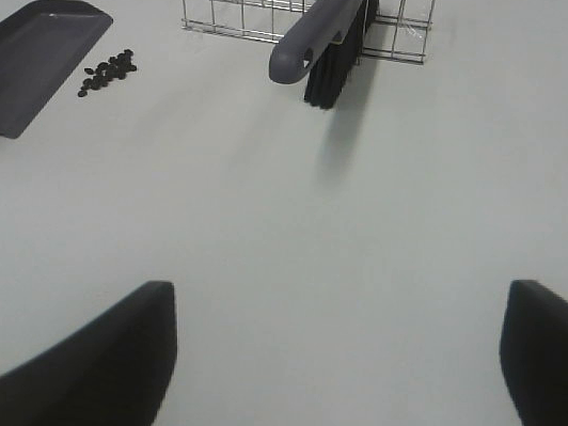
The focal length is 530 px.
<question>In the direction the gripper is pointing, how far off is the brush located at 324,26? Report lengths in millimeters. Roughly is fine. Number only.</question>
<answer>360</answer>
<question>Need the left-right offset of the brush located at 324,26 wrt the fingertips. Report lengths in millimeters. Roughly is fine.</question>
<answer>left: 6</answer>
